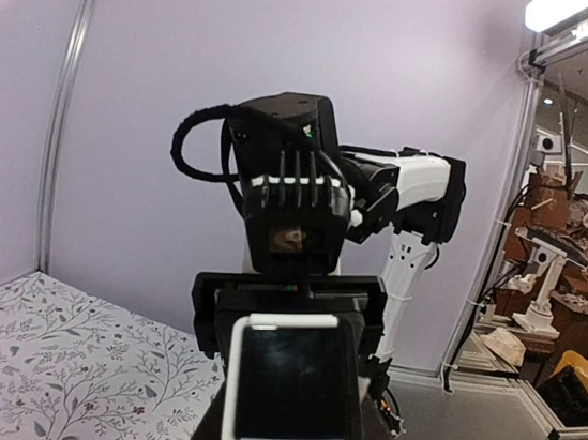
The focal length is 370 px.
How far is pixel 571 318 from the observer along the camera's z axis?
250.9cm

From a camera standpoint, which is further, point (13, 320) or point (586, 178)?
point (586, 178)

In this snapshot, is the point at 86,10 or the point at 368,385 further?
the point at 86,10

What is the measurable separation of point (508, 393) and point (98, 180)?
1.096 m

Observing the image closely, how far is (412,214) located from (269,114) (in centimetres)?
34.7

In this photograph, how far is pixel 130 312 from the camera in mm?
731

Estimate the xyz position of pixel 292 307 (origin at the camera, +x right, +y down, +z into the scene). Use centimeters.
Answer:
(0.0, 4.1, 16.9)

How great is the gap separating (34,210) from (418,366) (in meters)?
0.988

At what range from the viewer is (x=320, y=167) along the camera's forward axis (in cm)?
12.6

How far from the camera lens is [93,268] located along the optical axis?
791mm

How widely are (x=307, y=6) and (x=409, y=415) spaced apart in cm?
82.6

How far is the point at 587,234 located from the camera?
315.3cm

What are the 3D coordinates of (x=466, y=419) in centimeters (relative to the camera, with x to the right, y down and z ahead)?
(34.6, 40.3, 60.7)

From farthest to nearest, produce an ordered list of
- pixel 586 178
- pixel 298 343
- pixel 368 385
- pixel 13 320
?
pixel 586 178 → pixel 13 320 → pixel 368 385 → pixel 298 343

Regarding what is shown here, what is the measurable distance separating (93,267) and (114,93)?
1.355 feet

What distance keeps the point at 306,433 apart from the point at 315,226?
0.071 m

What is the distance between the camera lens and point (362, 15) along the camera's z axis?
0.648 metres

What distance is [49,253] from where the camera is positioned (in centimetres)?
80.2

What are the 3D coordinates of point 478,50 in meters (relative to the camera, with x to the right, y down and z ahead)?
(0.385, -0.348, 0.638)

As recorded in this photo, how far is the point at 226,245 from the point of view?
0.750m

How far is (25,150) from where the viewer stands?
2.168 feet

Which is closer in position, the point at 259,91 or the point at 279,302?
the point at 279,302

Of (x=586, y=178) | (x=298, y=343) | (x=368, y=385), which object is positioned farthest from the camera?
(x=586, y=178)
